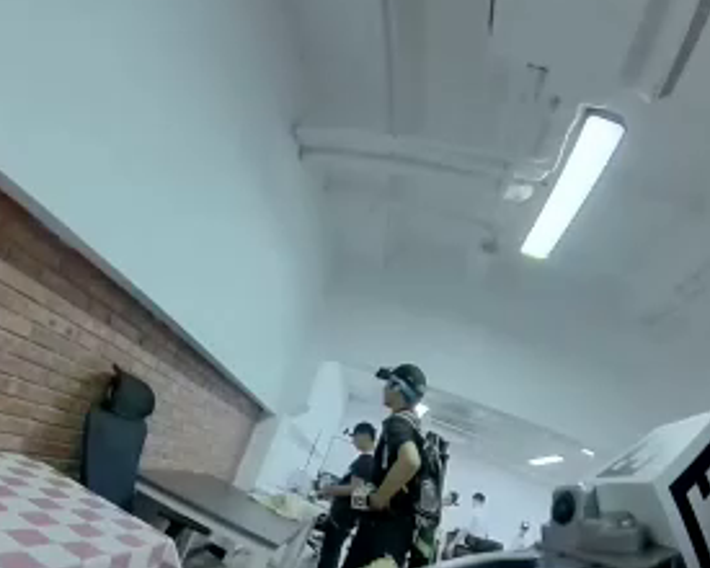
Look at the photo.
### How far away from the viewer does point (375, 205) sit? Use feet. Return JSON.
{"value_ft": 11.2}

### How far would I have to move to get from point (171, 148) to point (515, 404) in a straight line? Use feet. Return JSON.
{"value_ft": 10.6}

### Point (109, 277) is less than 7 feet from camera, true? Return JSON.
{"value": true}

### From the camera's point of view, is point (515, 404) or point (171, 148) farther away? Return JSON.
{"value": "point (515, 404)"}

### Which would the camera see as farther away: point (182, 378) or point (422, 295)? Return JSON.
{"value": "point (422, 295)"}

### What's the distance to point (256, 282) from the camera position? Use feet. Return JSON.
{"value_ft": 7.6}

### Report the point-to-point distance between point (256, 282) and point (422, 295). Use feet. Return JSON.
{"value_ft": 6.4}

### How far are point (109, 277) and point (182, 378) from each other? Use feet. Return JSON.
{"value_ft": 2.9}

